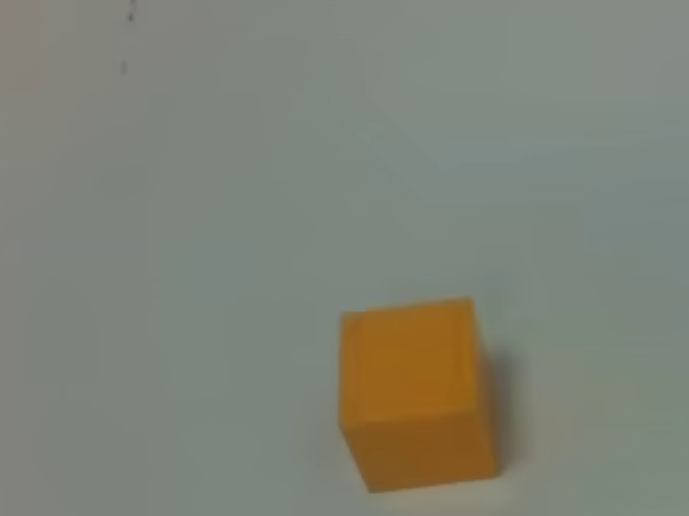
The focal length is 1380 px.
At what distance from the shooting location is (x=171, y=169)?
1.480ft

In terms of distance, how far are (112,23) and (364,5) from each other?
9.1 centimetres

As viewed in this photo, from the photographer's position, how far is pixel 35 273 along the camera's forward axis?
42.9 centimetres

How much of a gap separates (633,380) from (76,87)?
227 millimetres

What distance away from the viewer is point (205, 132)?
460 mm

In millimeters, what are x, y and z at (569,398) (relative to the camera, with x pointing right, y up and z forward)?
(60, -37, 363)

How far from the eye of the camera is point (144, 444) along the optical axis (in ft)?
1.245

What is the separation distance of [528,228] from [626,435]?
3.13 inches

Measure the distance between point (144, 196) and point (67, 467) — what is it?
0.102 m

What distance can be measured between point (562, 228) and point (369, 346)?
91 millimetres

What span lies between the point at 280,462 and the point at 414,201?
0.322ft

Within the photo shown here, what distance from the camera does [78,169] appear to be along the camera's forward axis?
45.8 cm

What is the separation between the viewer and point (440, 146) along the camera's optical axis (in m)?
0.437

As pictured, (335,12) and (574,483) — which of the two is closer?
(574,483)

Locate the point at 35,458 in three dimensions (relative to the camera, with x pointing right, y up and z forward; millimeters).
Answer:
(-84, -55, 382)

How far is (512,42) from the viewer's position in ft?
1.522

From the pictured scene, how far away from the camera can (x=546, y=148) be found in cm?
42.7

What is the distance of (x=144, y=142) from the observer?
0.462 m

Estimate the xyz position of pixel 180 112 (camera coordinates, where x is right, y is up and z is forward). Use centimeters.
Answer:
(-5.4, 4.8, 46.9)
